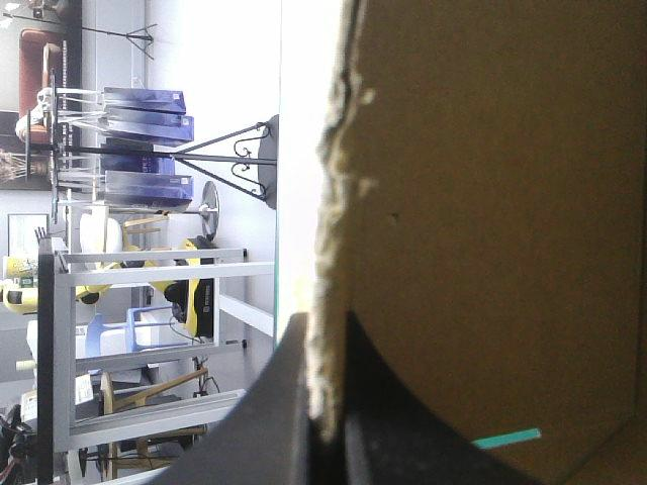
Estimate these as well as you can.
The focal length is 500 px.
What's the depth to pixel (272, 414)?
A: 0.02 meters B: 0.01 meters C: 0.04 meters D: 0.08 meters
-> D
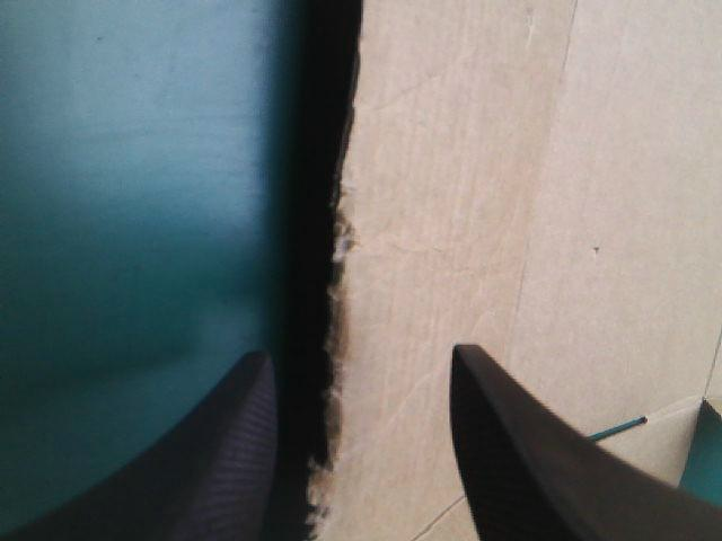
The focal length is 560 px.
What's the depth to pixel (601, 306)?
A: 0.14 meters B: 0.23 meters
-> B
